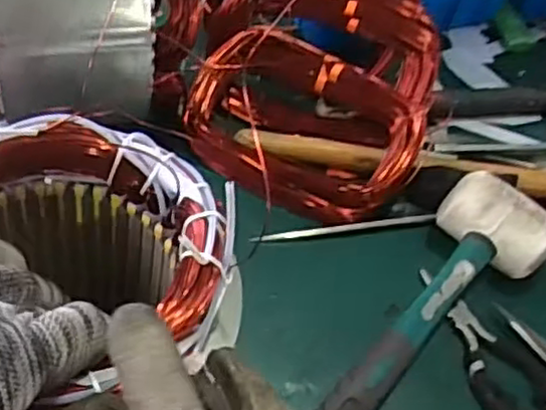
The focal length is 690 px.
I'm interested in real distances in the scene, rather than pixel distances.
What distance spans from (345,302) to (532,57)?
0.322 metres

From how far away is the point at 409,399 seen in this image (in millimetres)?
438

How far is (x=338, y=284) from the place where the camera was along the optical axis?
1.618 ft

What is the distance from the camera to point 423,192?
1.817ft

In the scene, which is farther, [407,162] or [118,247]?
[407,162]

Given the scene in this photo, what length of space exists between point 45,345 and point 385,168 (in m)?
0.366

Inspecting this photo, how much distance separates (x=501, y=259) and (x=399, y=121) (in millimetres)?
121

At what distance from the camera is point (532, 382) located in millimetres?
453

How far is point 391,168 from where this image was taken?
529 mm

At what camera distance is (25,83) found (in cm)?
44.2

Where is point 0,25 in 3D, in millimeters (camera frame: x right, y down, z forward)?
(-169, -112, 425)

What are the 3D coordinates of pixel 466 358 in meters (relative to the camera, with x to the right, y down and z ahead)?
(0.122, 0.099, 0.460)

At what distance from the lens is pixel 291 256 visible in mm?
509

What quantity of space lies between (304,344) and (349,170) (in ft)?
0.497

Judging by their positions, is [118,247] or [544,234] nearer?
[118,247]

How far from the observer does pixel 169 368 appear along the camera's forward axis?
0.188m

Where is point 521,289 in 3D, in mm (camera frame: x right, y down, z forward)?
(167, 61, 505)

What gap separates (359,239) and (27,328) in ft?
1.114

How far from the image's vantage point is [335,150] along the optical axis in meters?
0.539

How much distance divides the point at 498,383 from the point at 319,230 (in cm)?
15.9
